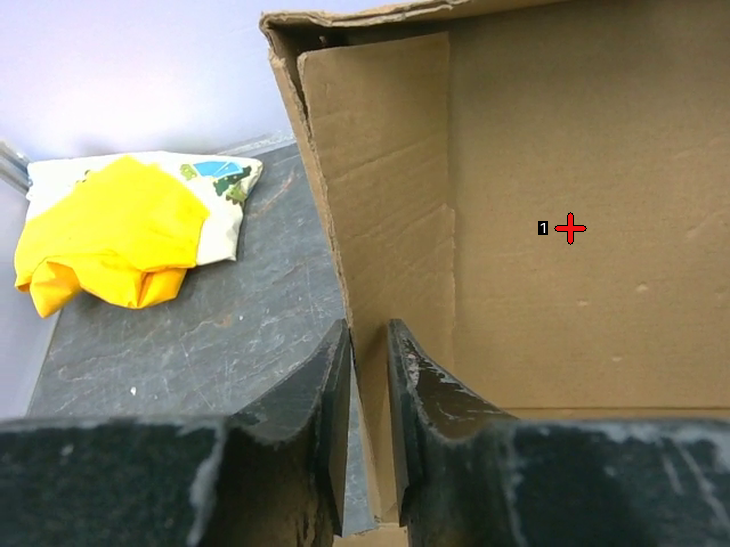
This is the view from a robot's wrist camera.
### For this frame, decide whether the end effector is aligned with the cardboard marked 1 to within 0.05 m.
no

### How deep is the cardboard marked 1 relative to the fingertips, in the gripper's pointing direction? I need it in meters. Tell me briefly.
Estimated 0.047 m.

